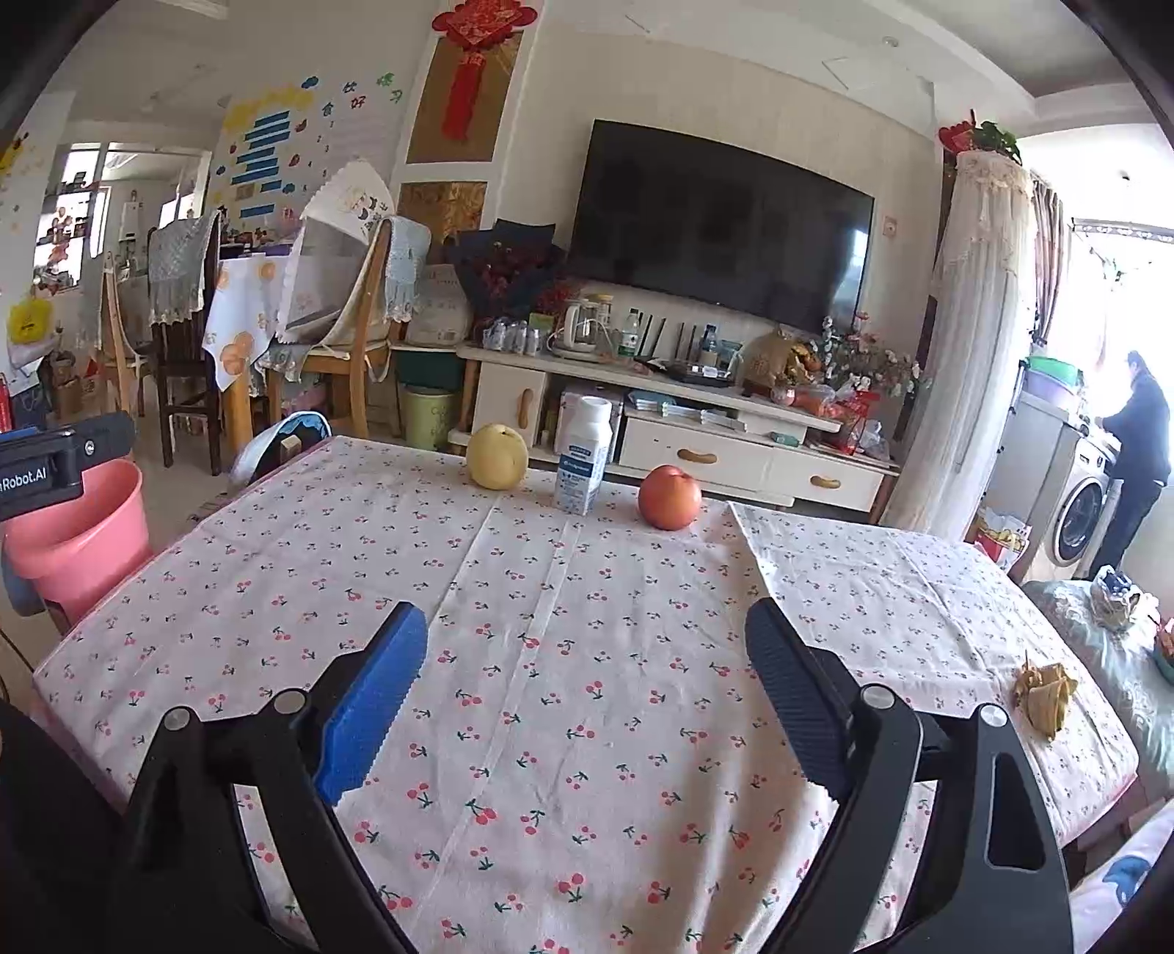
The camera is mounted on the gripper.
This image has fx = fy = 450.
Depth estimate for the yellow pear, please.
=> Around 0.537 m.
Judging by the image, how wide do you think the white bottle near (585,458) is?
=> Around 0.056 m across.
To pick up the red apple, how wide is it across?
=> Best guess: 0.077 m.
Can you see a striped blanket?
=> no
